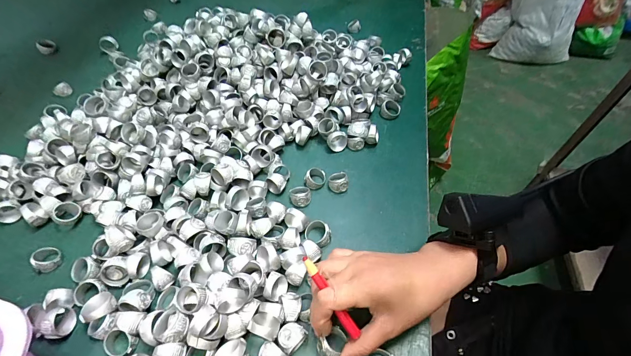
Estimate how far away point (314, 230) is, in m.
0.328
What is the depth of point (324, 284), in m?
0.248
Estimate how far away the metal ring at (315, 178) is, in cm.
38.4
